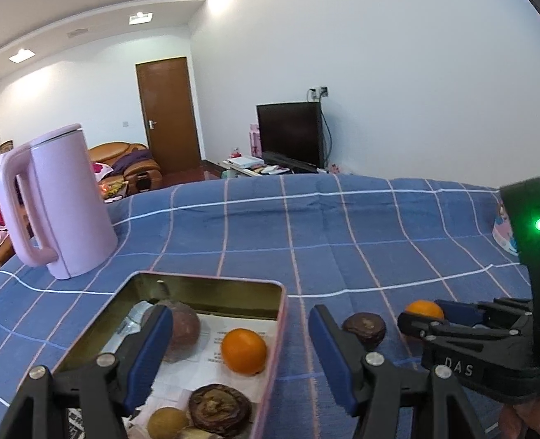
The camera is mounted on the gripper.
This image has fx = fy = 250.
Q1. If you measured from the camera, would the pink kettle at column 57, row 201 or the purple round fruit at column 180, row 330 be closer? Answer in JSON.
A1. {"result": "purple round fruit"}

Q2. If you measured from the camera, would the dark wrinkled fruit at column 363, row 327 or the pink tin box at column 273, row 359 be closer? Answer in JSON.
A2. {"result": "pink tin box"}

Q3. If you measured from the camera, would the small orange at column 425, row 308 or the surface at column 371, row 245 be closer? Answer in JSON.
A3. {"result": "small orange at column 425, row 308"}

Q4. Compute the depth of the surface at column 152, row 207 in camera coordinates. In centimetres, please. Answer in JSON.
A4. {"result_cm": 39.0}

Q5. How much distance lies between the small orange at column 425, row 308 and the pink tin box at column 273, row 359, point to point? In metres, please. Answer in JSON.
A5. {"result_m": 0.138}

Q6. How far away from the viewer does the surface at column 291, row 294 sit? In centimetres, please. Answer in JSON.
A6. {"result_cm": 24.6}

